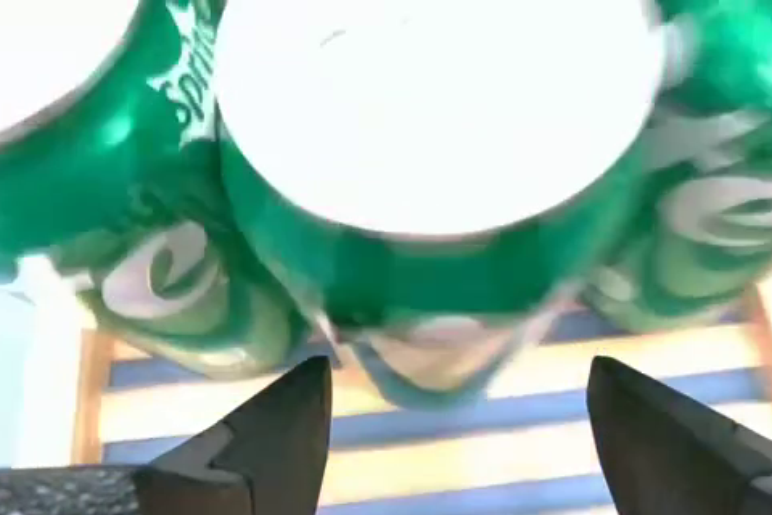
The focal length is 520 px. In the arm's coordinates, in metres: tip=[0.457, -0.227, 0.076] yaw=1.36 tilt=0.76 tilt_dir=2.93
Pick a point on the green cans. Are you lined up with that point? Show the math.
Green cans: at (443, 177)
Spot straight below the gripper: (448, 426)
Error right in the picture ≈ -0.007 m
Error up in the picture ≈ 0.011 m
Picture right, in the arm's axes = (cos(yaw), sin(yaw)) = (cos(1.36), sin(1.36)) = (0.209, 0.978)
Picture up, in the arm's axes = (-sin(yaw), cos(yaw)) = (-0.978, 0.209)
Move = error right · picture right + error up · picture up = -0.007 · (0.209, 0.978) + 0.011 · (-0.978, 0.209) = (-0.012, -0.005) m
New position = tip + move = (0.457, -0.227) + (-0.012, -0.005) = (0.445, -0.232) m
Length of the move = √((-0.012)² + (-0.005)²) = 0.013 m
Lined up (within 0.02 m)? 0.013 < 0.02, so yes
